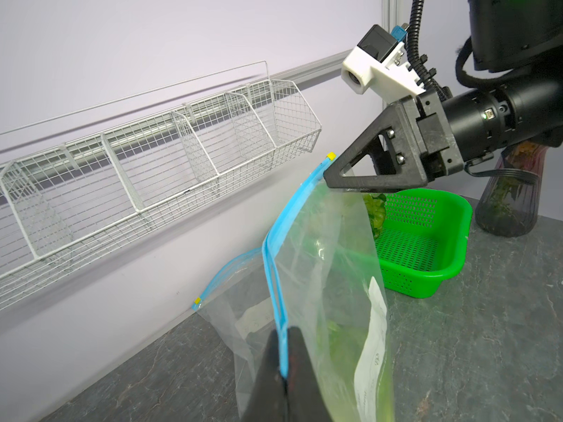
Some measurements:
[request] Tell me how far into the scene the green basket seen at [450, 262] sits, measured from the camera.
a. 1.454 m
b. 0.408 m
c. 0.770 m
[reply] b. 0.408 m
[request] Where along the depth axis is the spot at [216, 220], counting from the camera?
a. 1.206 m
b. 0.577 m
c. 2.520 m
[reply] b. 0.577 m
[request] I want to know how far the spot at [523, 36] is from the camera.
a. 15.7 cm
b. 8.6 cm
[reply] a. 15.7 cm
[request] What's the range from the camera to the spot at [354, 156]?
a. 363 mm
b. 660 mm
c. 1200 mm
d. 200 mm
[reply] d. 200 mm
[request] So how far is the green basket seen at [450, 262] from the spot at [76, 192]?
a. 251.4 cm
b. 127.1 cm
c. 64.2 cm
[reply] c. 64.2 cm
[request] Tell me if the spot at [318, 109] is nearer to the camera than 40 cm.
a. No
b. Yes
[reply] a. No
